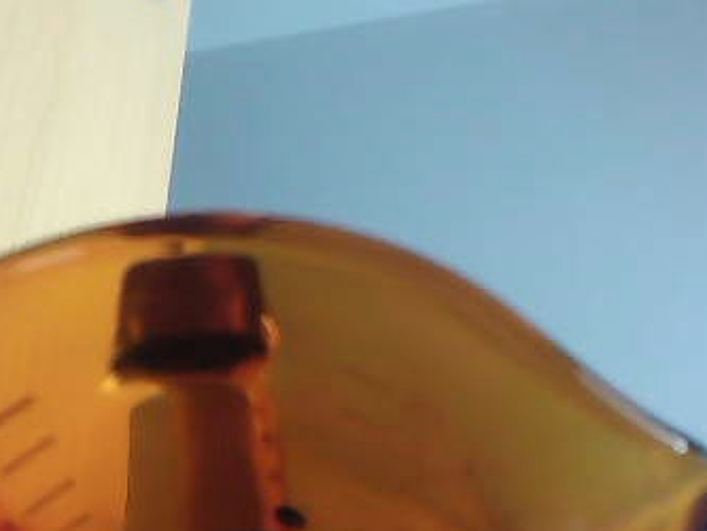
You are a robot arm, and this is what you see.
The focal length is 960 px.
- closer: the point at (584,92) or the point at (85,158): point at (85,158)
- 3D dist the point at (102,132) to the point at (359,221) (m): 1.39
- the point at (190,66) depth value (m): 2.48
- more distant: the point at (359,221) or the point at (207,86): point at (207,86)
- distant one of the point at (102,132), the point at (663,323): point at (663,323)
